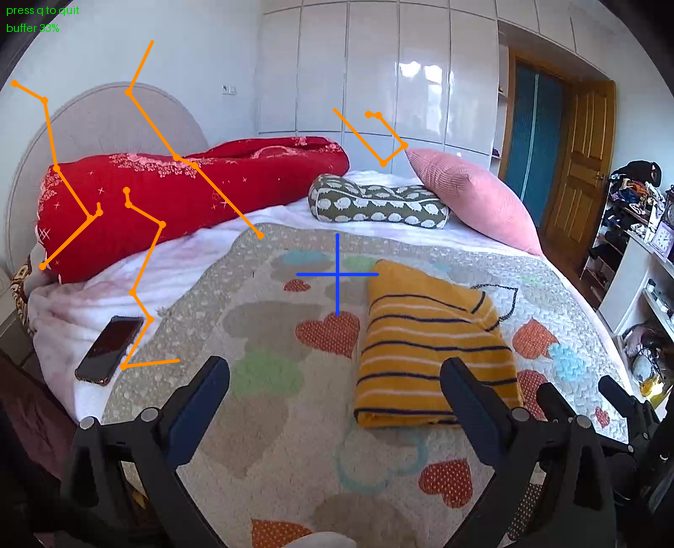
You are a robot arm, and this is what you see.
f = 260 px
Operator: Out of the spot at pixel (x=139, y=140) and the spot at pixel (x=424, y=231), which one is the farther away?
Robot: the spot at pixel (x=139, y=140)
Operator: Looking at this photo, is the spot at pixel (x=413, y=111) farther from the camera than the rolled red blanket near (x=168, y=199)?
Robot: yep
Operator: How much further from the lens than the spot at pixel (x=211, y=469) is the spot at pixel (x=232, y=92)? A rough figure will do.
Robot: 137 cm
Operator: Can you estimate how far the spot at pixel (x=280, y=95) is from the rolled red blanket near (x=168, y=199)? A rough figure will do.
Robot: 193 cm
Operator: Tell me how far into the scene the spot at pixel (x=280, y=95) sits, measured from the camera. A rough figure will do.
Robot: 179 cm
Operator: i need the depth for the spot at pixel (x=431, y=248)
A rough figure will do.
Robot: 59 cm
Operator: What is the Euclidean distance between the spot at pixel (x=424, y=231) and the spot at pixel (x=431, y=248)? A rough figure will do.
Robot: 12 cm
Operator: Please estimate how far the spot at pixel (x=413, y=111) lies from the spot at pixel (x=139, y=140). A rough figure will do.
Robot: 193 cm
